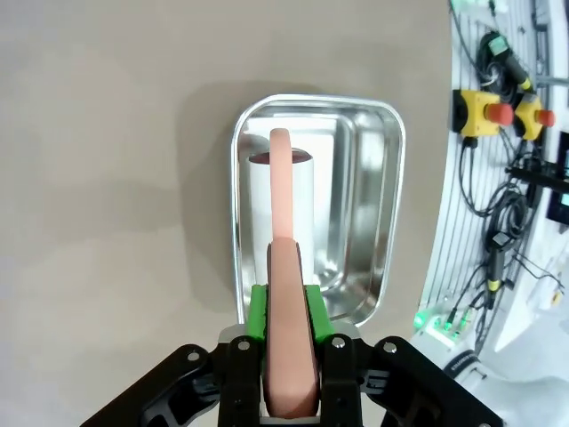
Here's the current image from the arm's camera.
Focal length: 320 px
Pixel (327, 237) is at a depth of 29 cm.
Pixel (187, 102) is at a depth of 21 cm.
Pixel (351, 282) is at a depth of 29 cm.
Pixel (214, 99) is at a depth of 22 cm.
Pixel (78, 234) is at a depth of 21 cm.
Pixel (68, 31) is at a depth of 16 cm.
